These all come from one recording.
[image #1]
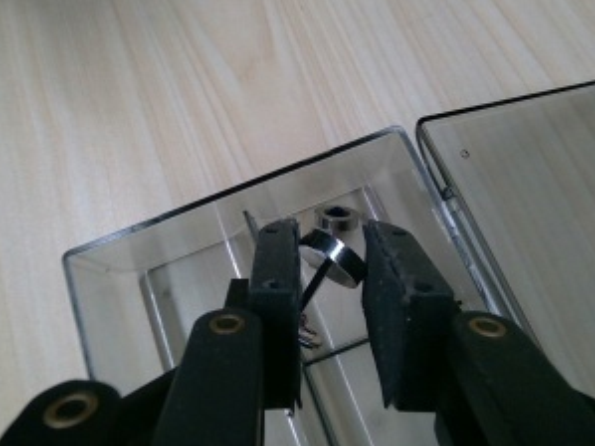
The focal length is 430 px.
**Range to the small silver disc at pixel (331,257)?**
0.098 meters

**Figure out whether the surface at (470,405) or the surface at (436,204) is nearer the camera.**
the surface at (470,405)

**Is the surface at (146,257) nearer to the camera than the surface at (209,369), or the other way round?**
the surface at (209,369)

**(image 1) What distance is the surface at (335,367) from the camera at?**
0.171 meters

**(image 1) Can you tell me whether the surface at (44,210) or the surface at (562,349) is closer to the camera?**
the surface at (562,349)

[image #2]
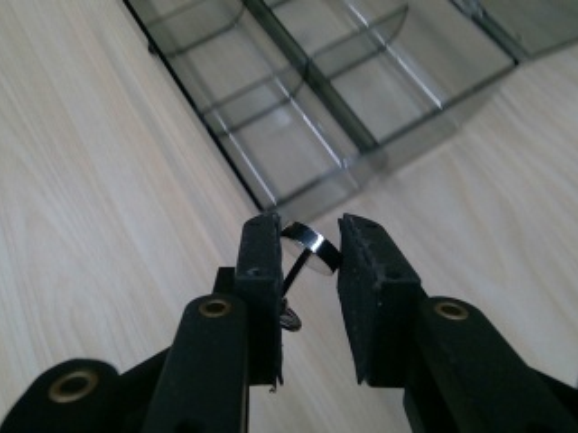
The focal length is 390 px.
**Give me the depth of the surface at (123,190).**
0.189 meters

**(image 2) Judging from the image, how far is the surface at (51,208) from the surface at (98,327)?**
0.064 meters

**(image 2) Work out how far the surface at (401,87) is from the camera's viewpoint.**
0.211 meters

